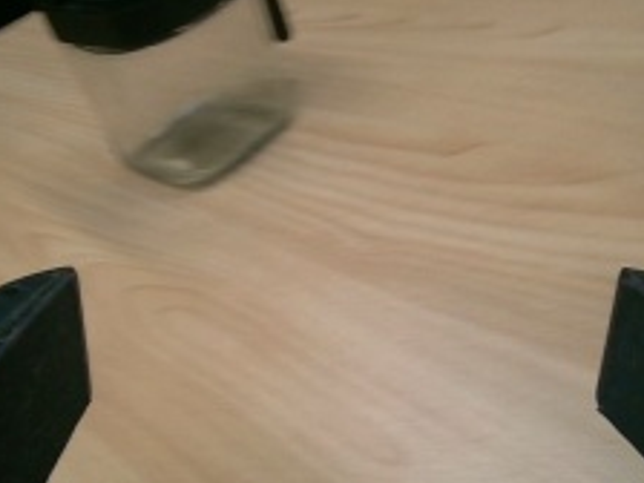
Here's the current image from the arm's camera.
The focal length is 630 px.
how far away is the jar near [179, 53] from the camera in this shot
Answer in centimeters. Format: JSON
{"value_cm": 24.1}
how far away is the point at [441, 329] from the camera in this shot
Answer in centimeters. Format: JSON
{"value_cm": 18.3}
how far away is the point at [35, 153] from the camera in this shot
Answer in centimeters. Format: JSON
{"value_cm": 32.7}
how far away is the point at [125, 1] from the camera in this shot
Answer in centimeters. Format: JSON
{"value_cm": 21.9}
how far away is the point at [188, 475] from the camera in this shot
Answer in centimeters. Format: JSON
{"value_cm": 16.1}
